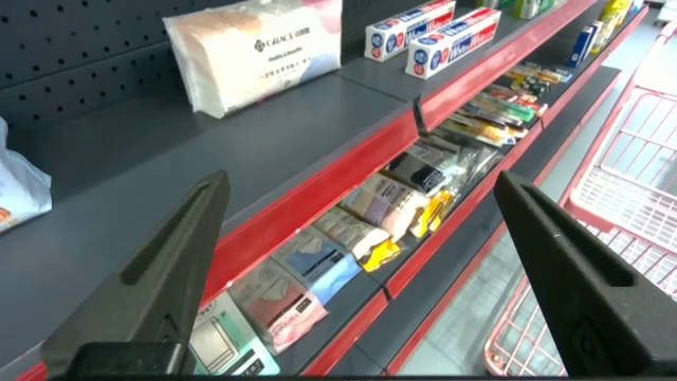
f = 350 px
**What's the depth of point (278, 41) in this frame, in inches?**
Maybe 16.1 inches.

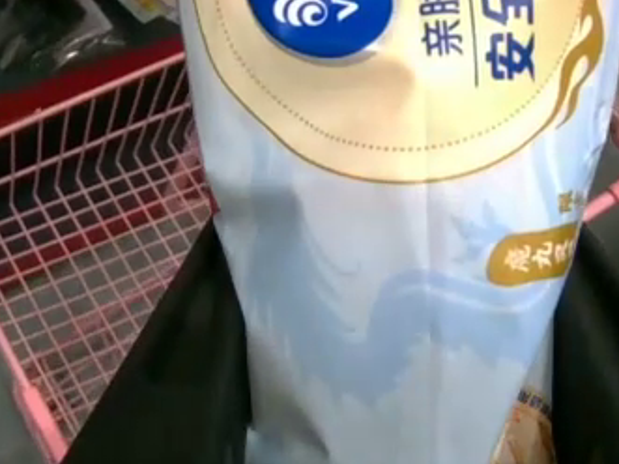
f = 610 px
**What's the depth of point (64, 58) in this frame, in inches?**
Maybe 34.9 inches.

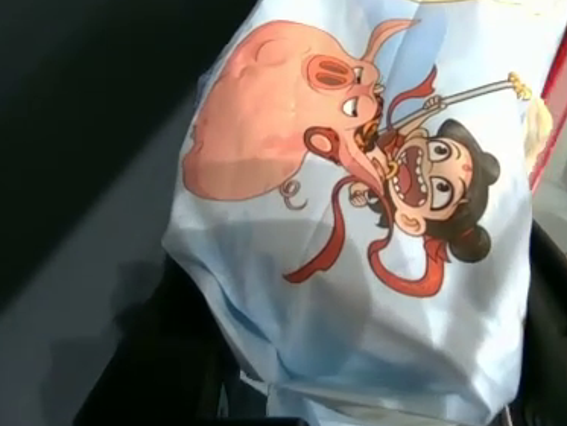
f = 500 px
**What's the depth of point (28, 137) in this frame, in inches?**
Maybe 9.9 inches.

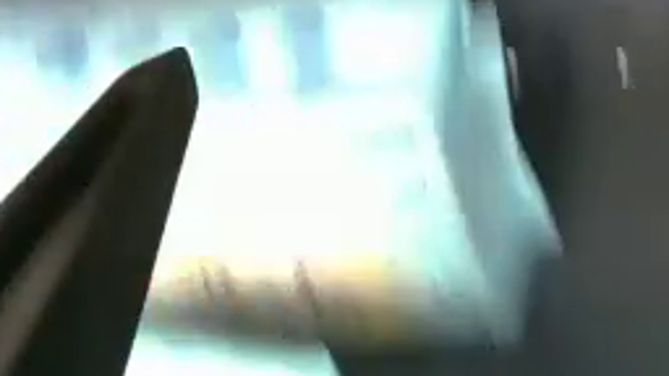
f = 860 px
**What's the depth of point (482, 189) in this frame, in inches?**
Maybe 12.3 inches.

